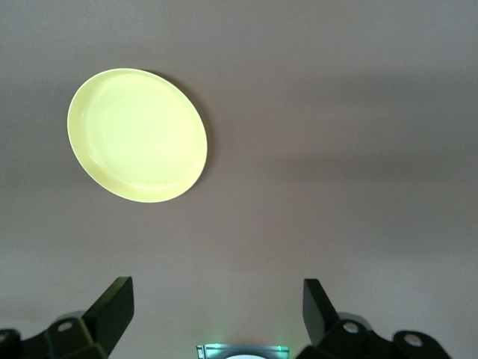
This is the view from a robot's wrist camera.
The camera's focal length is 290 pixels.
Determine whether the yellow plate is narrower than 91 mm. (Y/N)
N

Give the depth of the yellow plate relative to the camera. Measure in millimeters.
392

